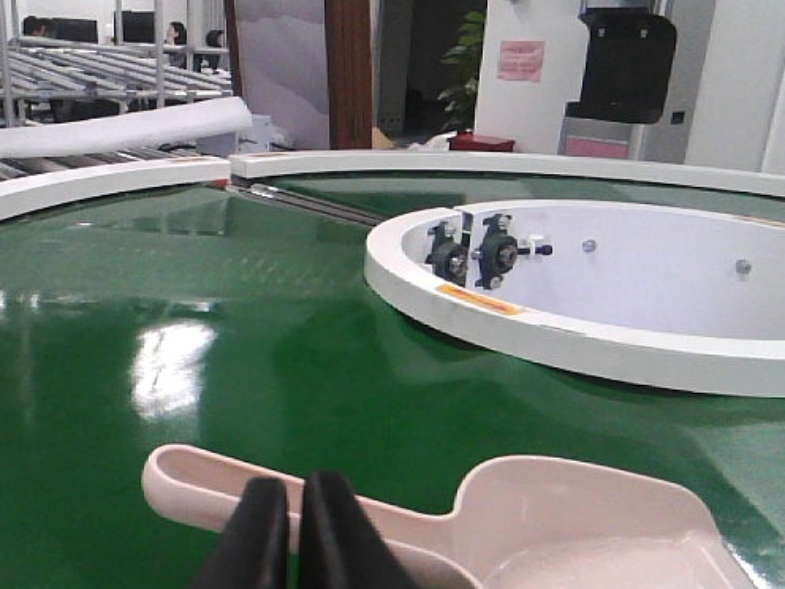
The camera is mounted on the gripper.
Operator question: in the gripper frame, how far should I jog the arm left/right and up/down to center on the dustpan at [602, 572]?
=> 153 millimeters to the right, 179 millimeters down
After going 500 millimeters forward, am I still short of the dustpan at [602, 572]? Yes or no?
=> no
